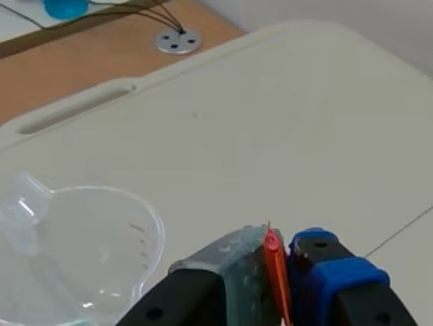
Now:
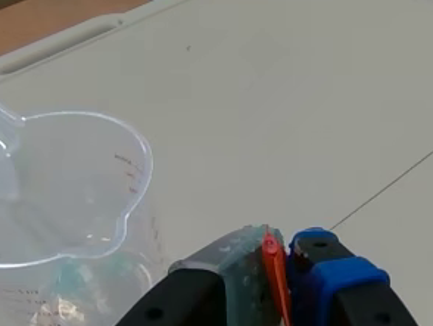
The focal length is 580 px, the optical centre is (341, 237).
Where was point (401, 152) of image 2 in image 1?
[386, 220]
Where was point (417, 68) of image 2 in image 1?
[404, 140]
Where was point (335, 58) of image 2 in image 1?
[329, 128]
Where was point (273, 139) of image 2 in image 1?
[270, 204]
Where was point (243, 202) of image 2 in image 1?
hidden
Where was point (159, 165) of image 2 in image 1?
[166, 226]
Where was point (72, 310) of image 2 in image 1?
out of view
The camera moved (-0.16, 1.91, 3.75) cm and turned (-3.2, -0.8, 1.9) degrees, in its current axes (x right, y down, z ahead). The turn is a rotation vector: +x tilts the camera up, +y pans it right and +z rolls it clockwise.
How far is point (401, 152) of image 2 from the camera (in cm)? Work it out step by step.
In image 1: (386, 220)
Lens distortion: small
Corrected for the turn = (386, 220) rotated by (3.2, 0.8, -1.9) degrees = (393, 186)
Disparity in y = 186 - 152 = 34 px
Pixels from centre = 186 - 237 = -51 px
Depth = (focal length * move down - pixels from centre * move ahead) / disparity = (580 * 1.91 - (-51) * 3.75) / 34 = (1107.8 - (-191.25)) / 34 = 1299.05 / 34 = 38.2 cm
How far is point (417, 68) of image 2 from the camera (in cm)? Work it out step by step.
In image 1: (404, 140)
Lens distortion: small
Corrected for the turn = (404, 140) rotated by (3.2, 0.8, -1.9) degrees = (409, 104)
Disparity in y = 104 - 68 = 36 px
Pixels from centre = 104 - 237 = -133 px
Depth = (focal length * move down - pixels from centre * move ahead) / disparity = (580 * 1.91 - (-133) * 3.75) / 36 = (1107.8 - (-498.75)) / 36 = 1606.55 / 36 = 44.6 cm
